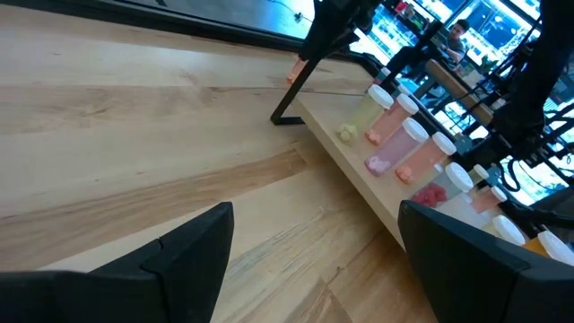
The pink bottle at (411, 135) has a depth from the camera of 26.4 cm.
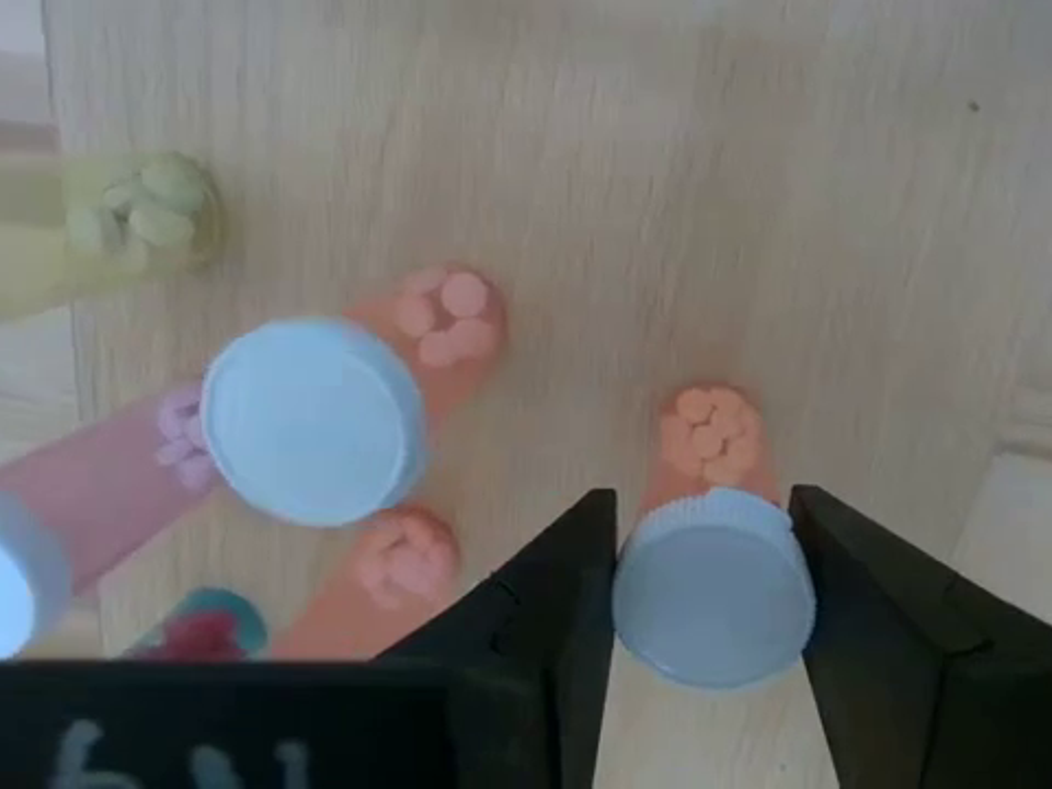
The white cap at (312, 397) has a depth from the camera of 8.5 cm.
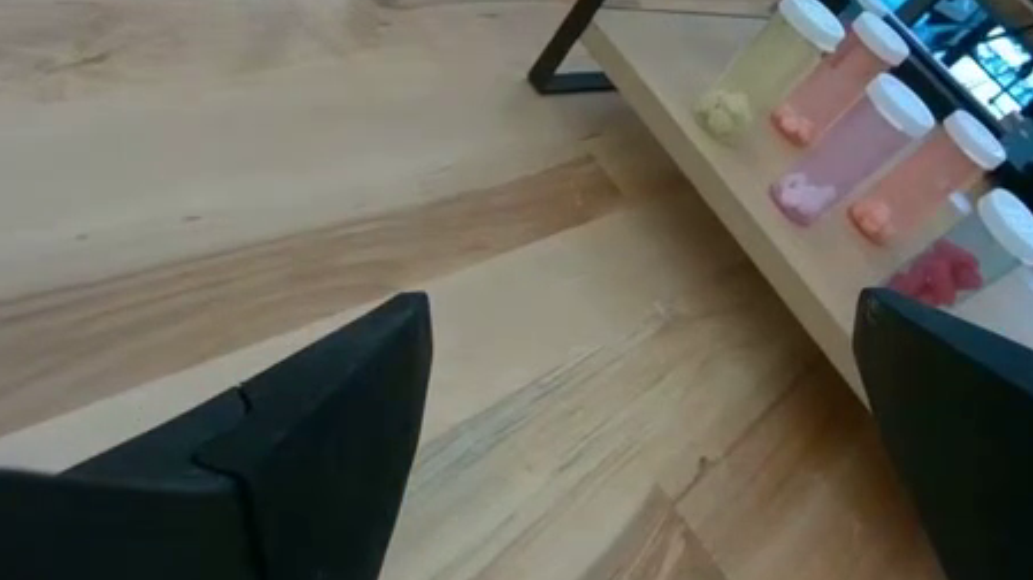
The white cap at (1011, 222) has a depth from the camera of 24.6 cm.
